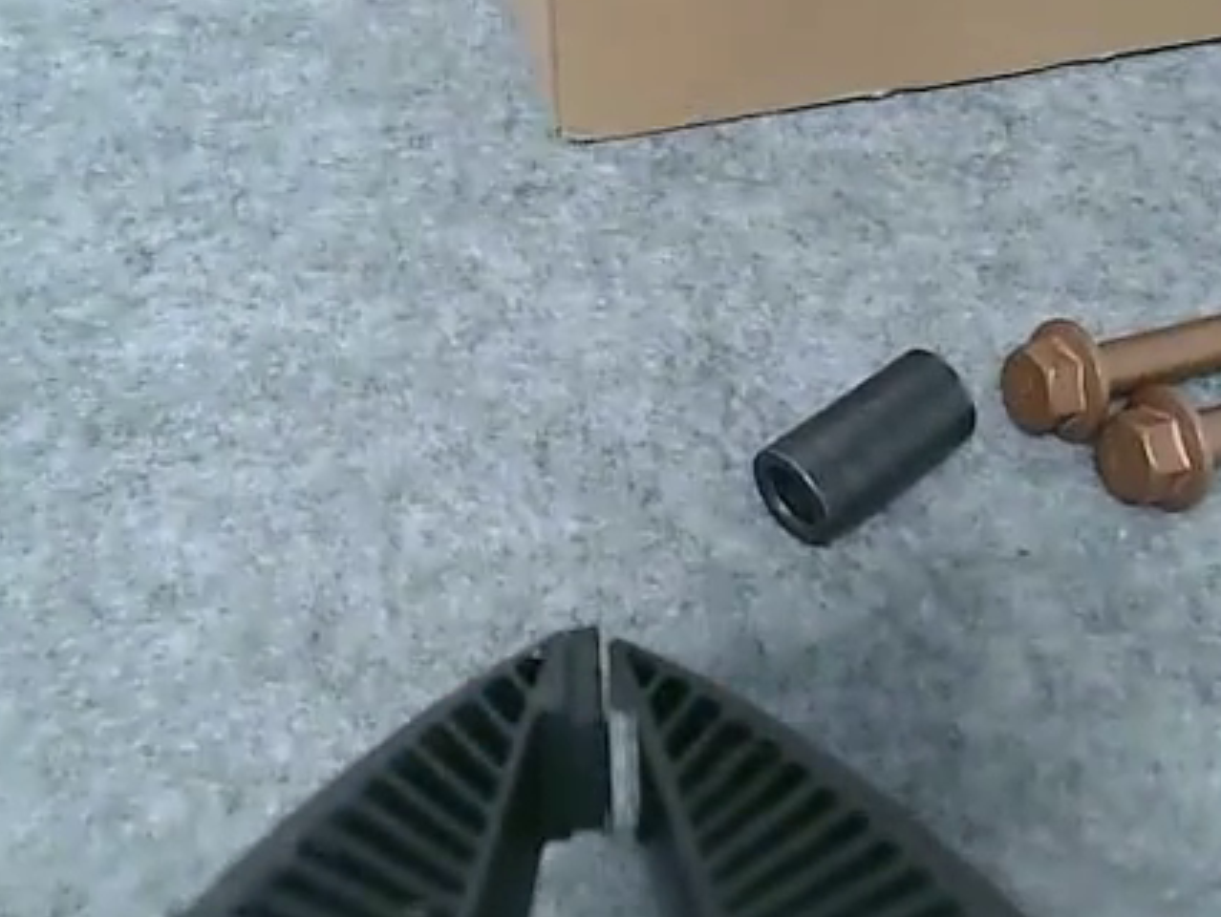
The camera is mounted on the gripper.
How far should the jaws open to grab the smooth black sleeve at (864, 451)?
0.7 inches
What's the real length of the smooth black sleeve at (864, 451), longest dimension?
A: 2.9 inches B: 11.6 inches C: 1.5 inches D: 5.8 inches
C
